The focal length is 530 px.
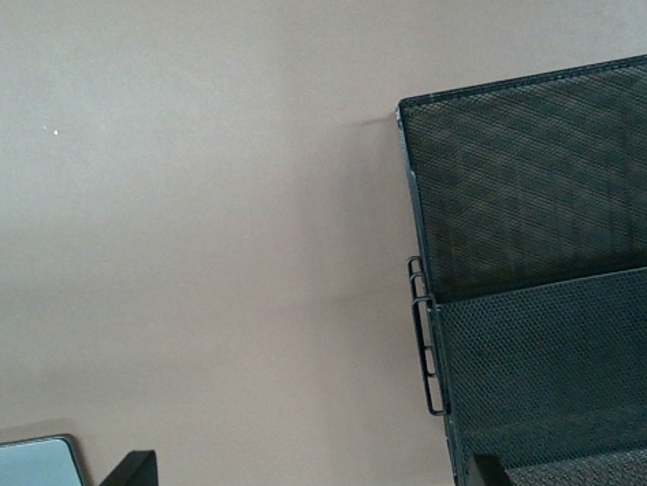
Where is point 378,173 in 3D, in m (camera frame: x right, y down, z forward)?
(0.050, -0.062, 0.479)

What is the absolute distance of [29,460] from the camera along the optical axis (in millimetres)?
545

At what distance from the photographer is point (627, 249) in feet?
1.542

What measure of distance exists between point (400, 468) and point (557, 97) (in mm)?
386

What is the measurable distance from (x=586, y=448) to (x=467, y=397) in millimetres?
128

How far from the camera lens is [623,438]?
0.486 m

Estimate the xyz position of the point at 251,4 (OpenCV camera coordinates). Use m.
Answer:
(-0.061, -0.202, 0.464)

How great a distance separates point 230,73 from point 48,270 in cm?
25.6

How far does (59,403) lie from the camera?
54.3 centimetres

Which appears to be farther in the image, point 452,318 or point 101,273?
point 101,273

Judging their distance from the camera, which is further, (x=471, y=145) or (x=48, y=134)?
(x=48, y=134)

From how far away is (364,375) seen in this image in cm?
51.3

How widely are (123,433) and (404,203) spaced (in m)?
0.368

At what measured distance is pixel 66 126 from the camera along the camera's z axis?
495 millimetres

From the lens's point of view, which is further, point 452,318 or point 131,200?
point 131,200

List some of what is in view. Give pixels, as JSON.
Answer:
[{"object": "mesh basket", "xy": [597, 315]}]

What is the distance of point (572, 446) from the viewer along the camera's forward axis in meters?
0.492

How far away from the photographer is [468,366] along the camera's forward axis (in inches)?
19.47
